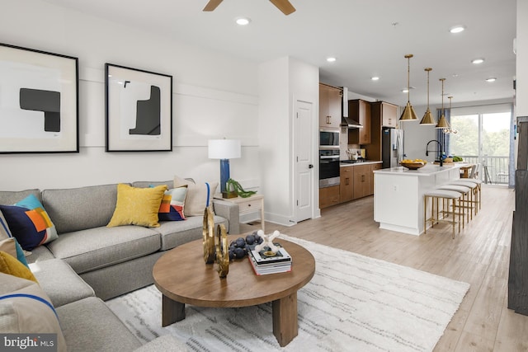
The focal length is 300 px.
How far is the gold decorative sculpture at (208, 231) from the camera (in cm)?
202.3
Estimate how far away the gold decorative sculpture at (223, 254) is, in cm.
181.5
